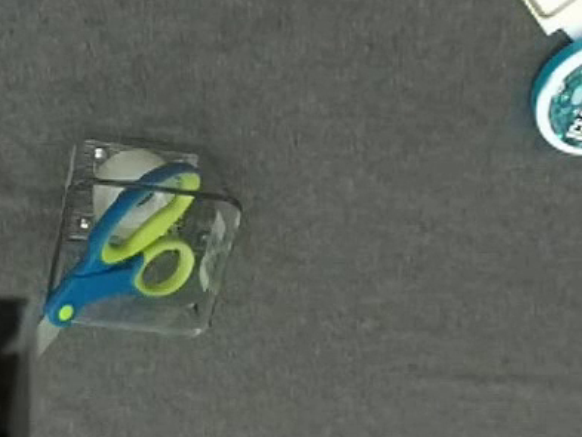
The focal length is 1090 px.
(1) Let me know the depth of the spot at (424,92). Tell me briefly.
Solution: 28 in, roughly.
(2) Is the spot at (530,39) more distant from the camera than 67 in? True or false?
Solution: false
(3) Give me the range from the camera to the spot at (200,304). Tell me briefly.
Solution: About 27 in.
(4) Depth to the spot at (575,21), please. Answer in a sentence.
Solution: The spot at (575,21) sits about 27 in away.
